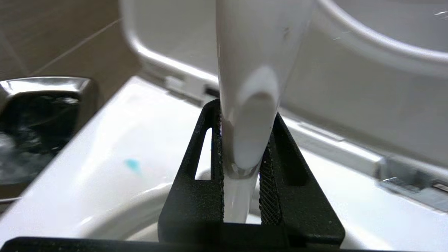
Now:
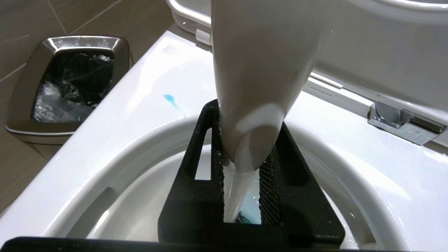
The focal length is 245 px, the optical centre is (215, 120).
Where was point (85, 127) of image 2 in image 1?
[16, 212]
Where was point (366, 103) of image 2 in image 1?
[373, 159]
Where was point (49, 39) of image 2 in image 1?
[3, 82]
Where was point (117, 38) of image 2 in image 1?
[86, 79]
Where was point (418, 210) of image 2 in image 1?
out of view
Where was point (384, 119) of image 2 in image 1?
[399, 180]
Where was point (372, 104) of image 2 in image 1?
[380, 159]
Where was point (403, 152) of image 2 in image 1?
[427, 222]
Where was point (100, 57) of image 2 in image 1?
[65, 99]
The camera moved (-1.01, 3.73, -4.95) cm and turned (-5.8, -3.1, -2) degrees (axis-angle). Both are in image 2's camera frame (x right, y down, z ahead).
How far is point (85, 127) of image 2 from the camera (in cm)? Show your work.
In image 1: (16, 212)
Lens distortion: small
Corrected for the turn = (16, 212) rotated by (5.8, 3.1, 2) degrees = (40, 175)
Disparity in y = 175 − 127 = 48 px
Pixels from centre = 175 − 120 = 55 px
Depth = (focal length × move down − pixels from centre × move ahead) ÷ disparity = (245 × 3.73 − 55 × (-4.95)) ÷ 48 = (913.85 − (-272.25)) ÷ 48 = 1186.1 ÷ 48 = 24.7 cm
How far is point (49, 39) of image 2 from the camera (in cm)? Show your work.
In image 1: (3, 82)
Lens distortion: small
Corrected for the turn = (3, 82) rotated by (5.8, 3.1, 2) degrees = (23, 51)
Disparity in x = 23 − 49 = -26 px
Pixels from centre = 23 − 215 = -192 px
Depth = (focal length × move right − pixels from centre × move ahead) ÷ disparity = (245 × (-1.01) − (-192) × (-4.95)) ÷ (-26) = (-247.45 − 950.4) ÷ (-26) = -1197.85 ÷ (-26) = 46.1 cm
